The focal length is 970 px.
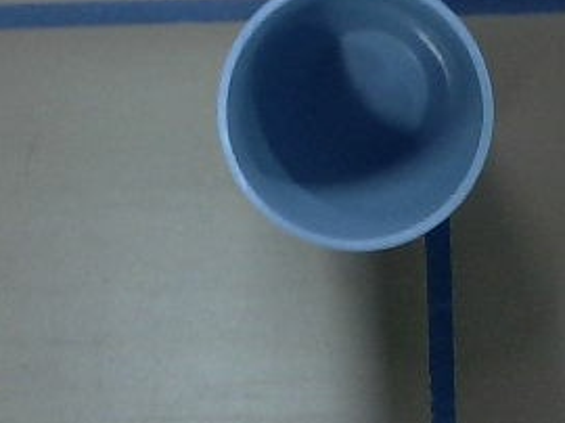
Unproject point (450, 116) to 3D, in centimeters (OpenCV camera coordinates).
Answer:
(6.4, -3.6, 36.3)

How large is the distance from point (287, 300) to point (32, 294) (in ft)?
0.33

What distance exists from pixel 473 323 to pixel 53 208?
17.3cm

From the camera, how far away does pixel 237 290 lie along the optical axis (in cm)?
39.4

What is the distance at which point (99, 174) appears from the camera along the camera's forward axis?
0.39m

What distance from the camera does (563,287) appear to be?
0.38 m

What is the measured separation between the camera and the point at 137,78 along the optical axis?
15.12 inches

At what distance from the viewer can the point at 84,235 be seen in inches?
15.62

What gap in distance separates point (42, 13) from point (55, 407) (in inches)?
6.18

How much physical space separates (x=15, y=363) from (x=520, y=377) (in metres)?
0.20

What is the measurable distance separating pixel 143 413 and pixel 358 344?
3.58 inches

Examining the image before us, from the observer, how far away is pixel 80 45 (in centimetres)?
38.4

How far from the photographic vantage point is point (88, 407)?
40.8cm

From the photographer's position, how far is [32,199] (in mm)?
397

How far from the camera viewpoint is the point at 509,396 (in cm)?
38.9

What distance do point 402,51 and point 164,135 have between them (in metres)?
0.10

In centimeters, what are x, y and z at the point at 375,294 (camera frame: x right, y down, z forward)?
(3.7, 3.3, 38.8)

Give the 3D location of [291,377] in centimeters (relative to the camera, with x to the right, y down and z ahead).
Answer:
(0.4, 6.6, 39.8)
